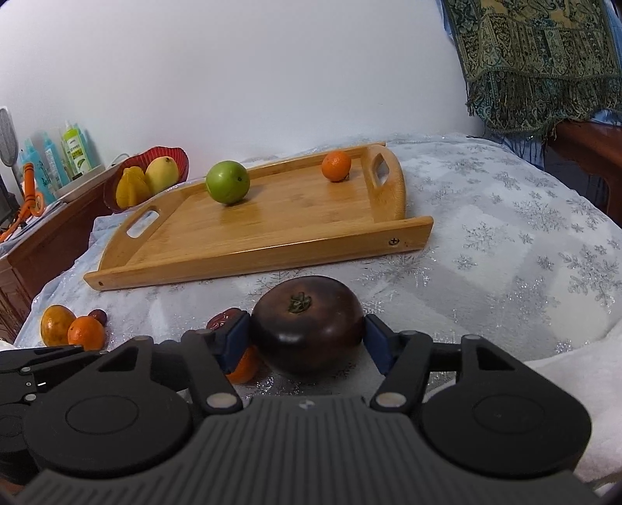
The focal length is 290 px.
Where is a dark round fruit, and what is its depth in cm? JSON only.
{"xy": [307, 326], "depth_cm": 12.3}
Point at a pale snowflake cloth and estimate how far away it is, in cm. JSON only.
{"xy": [519, 263], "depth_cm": 18.1}
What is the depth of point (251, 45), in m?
0.588
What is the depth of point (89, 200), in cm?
53.0
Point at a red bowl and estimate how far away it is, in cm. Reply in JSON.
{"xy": [182, 160], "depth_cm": 59.2}
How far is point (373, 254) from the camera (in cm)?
22.4
